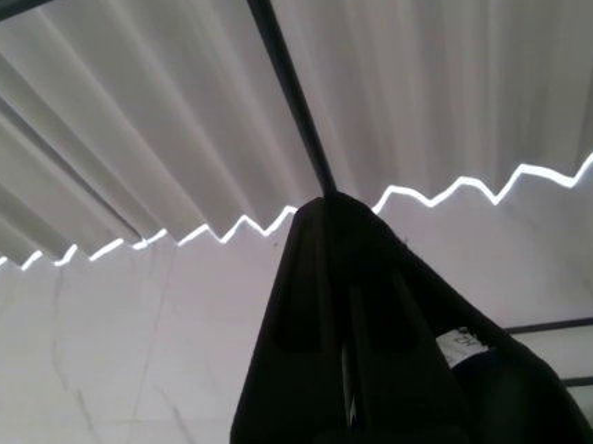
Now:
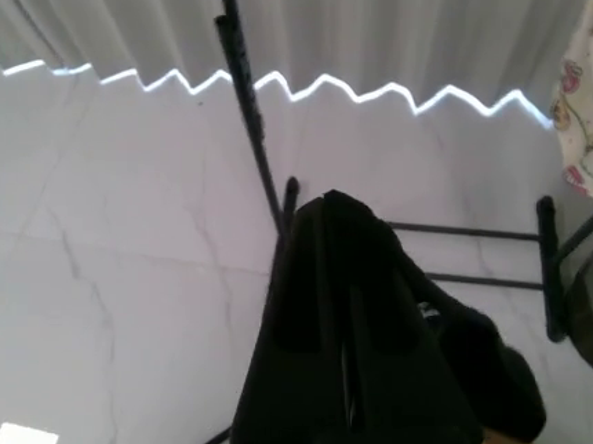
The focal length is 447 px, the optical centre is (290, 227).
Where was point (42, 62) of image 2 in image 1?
[121, 240]
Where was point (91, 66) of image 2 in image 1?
[166, 232]
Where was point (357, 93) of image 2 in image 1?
[428, 196]
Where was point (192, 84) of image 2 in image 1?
[263, 226]
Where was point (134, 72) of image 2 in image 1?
[206, 227]
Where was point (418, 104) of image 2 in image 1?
[495, 192]
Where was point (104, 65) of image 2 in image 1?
[177, 227]
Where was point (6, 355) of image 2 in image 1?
out of view
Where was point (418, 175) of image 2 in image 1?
[523, 267]
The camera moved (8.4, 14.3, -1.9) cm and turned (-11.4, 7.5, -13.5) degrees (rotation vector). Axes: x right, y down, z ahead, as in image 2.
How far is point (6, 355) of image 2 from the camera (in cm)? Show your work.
Same point in image 1: out of view, so can't triangulate
Estimated depth: about 116.1 cm
